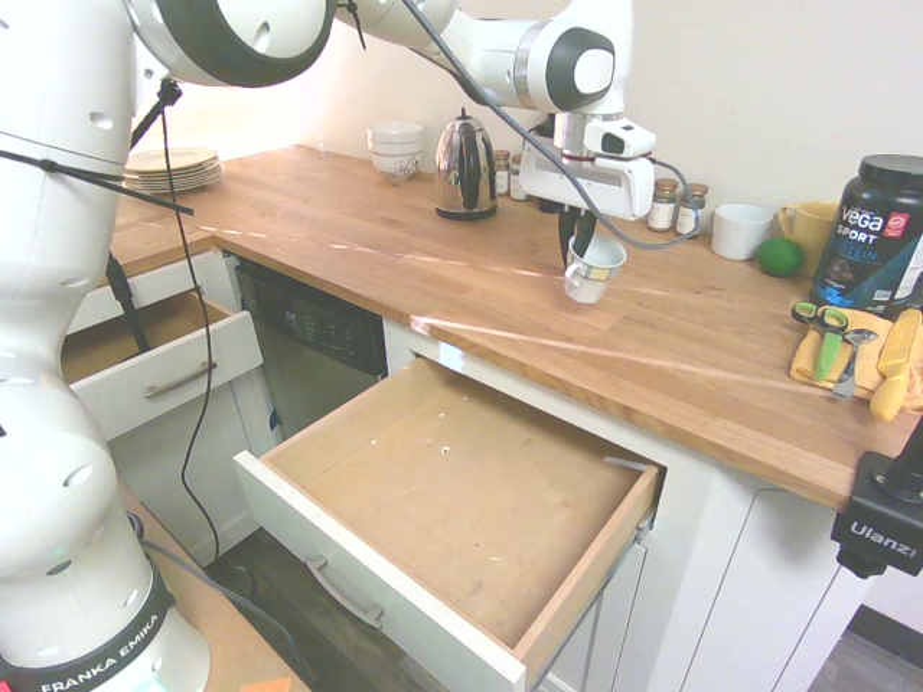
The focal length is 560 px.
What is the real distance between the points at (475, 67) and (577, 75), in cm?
12.8
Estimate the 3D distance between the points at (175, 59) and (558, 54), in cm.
39.0
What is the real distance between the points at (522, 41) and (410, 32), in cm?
19.6
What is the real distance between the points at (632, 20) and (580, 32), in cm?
10.6
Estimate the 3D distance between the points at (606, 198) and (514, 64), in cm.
20.9
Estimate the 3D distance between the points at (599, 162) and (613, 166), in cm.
2.0
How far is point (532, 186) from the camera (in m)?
0.816
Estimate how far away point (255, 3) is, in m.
0.311
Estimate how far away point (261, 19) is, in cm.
31.6
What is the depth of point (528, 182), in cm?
81.9
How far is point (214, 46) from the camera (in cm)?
32.0
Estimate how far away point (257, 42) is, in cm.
32.3
